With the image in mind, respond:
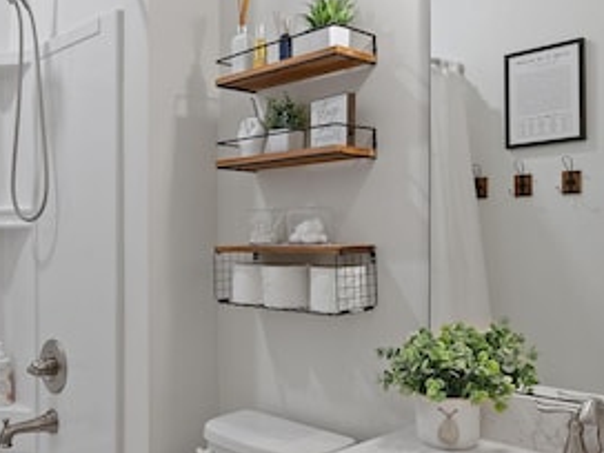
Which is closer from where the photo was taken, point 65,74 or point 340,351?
point 340,351

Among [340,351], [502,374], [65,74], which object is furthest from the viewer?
[65,74]

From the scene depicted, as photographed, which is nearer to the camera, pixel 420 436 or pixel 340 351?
pixel 420 436

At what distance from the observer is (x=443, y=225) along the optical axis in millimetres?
1545

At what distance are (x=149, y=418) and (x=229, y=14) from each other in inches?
48.5

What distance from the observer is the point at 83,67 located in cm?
209

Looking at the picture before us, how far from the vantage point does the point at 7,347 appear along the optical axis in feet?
7.99

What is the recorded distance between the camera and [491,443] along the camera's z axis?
1.41m

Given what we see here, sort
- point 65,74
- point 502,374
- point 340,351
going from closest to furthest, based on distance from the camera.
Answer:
point 502,374, point 340,351, point 65,74

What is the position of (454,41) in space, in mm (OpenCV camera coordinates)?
(323, -401, 1541)

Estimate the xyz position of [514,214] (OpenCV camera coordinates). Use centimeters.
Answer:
(44, -2, 146)

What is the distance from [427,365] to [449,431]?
5.5 inches

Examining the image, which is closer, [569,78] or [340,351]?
[569,78]

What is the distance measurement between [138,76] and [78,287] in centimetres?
69

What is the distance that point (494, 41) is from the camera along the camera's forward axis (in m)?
1.49

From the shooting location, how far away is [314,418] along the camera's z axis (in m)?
1.75

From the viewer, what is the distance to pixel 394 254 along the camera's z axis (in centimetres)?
162

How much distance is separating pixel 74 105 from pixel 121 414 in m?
1.02

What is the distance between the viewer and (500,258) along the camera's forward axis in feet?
4.83

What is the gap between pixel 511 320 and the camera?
144cm

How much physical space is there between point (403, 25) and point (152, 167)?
76 centimetres

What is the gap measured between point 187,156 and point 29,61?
2.91 ft

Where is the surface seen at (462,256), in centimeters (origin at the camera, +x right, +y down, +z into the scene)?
(35, 7, 152)
